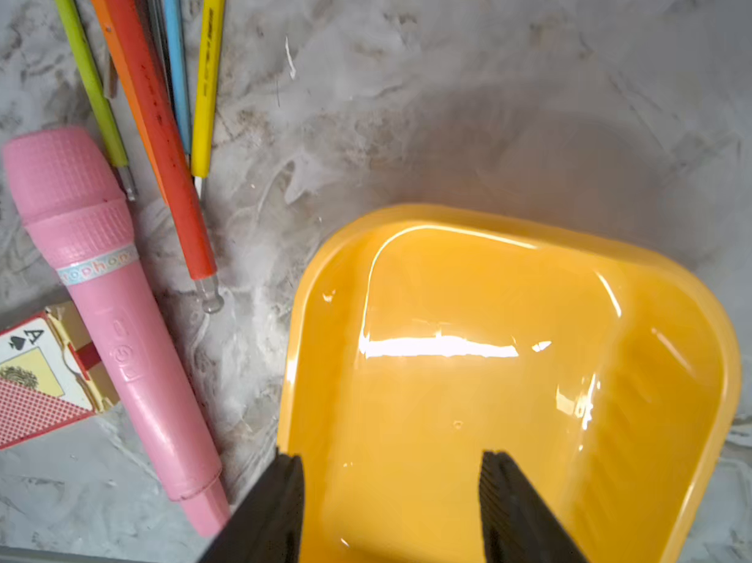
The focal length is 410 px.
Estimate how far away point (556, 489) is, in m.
0.23
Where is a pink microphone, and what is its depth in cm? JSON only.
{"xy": [69, 197], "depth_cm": 19.8}
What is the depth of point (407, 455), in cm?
24.3
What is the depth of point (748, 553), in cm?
23.0
